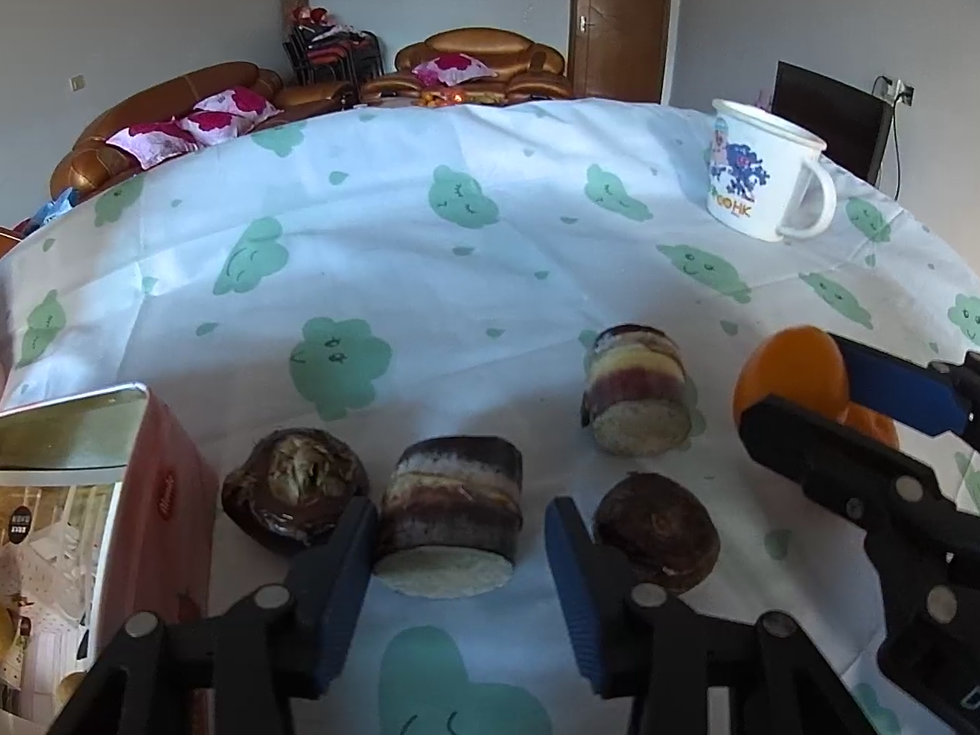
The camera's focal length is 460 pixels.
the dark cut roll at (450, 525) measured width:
3.6 centimeters
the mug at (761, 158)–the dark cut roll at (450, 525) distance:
33.0 centimeters
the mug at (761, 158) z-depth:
24.4 centimeters
